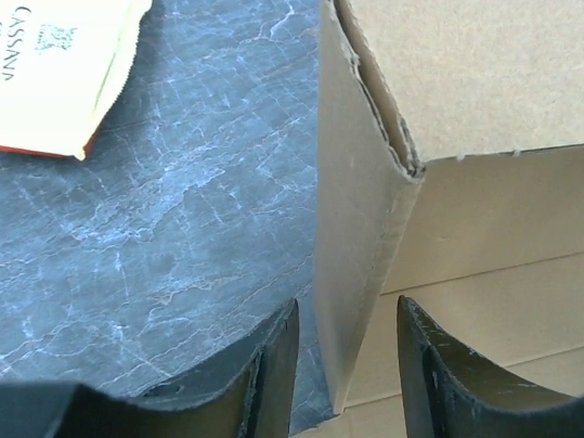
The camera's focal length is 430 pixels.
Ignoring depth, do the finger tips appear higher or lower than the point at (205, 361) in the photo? The finger tips are higher in the photo.
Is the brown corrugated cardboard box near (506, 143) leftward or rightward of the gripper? Right for the brown corrugated cardboard box.
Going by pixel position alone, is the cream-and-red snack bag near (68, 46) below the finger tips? No.
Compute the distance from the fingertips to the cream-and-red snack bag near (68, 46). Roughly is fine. Distance is 0.26 m.
